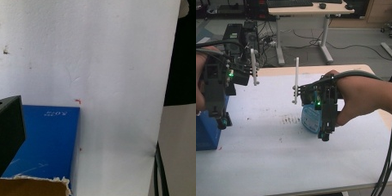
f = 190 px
If I'm looking through this camera, how far away is the box at pixel (44, 137)? -> It's roughly 22.3 cm from the lens.
How distant is point (156, 114) from the box at pixel (44, 137)? -> It's about 19.3 cm.
Quick one: depth of point (129, 31)? -> The camera is 27.6 cm from point (129, 31).
Tell me how far into the scene point (156, 114) sits, measured from the camera. -> Roughly 32.0 cm.
is point (89, 147) behind point (77, 4) depth-wise
Return a boolean. -> true
Work out how much farther point (57, 40) lies from the camera than point (29, 157) does. -> Around 8.8 cm, I think.
Along the viewing direction, how far away is point (52, 155)? -> Depth: 19.3 cm.
I want to know how far point (29, 157) is from point (52, 155). -> About 2.3 cm, straight-line.
